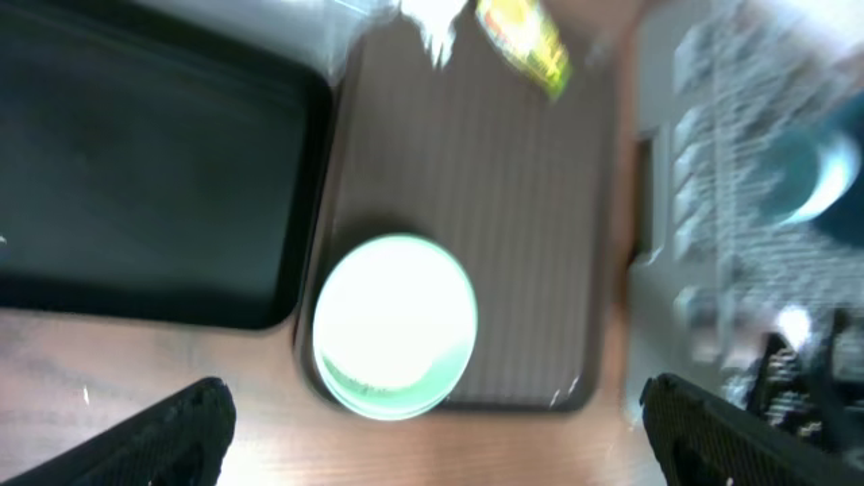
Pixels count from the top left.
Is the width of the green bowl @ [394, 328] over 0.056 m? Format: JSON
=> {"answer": true}
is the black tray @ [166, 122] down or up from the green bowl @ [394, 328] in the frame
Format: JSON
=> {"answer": "up"}
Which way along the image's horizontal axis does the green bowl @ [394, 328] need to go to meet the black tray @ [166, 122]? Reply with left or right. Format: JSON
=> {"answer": "left"}
